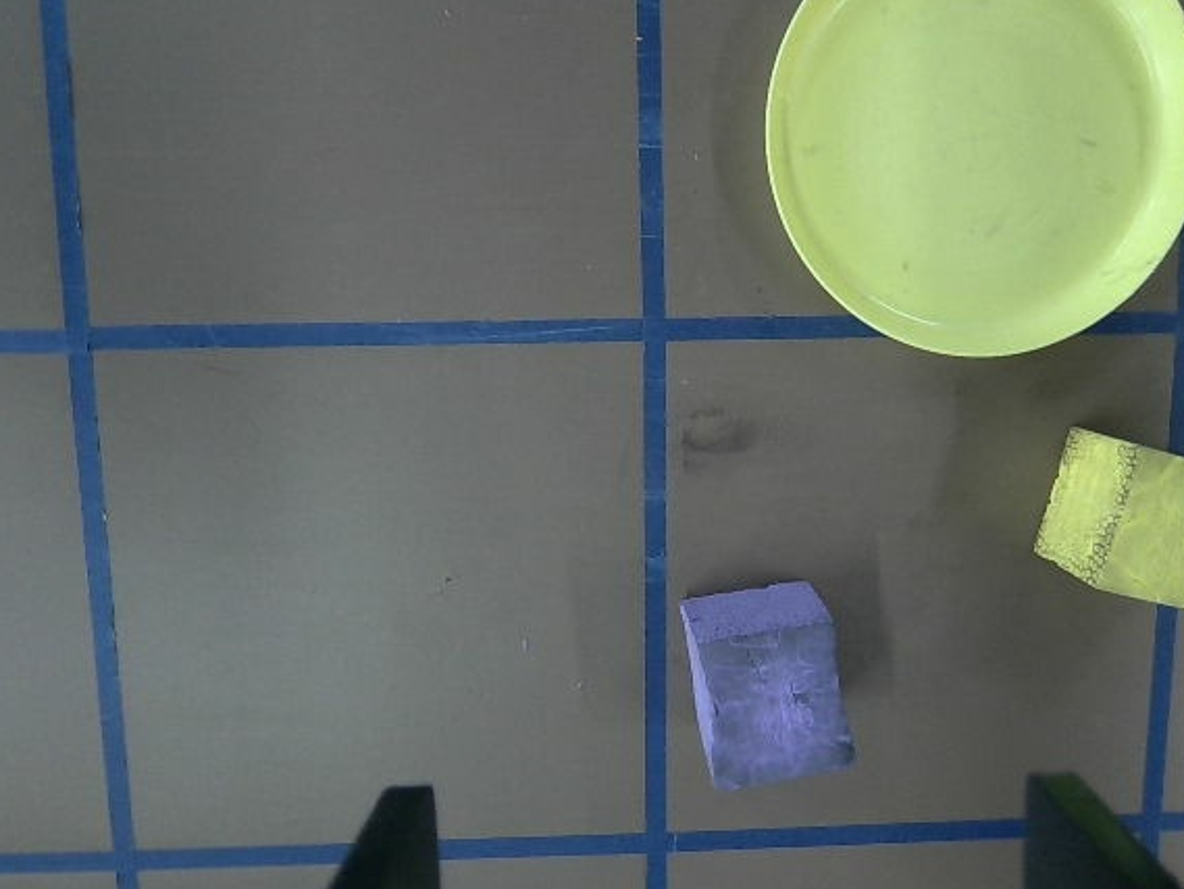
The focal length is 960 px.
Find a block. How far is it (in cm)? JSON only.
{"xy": [768, 708], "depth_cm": 37.9}
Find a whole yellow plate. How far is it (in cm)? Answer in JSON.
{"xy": [987, 109], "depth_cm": 40.4}
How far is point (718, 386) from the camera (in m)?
0.418
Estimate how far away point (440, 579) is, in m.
0.424
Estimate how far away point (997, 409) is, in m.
0.426
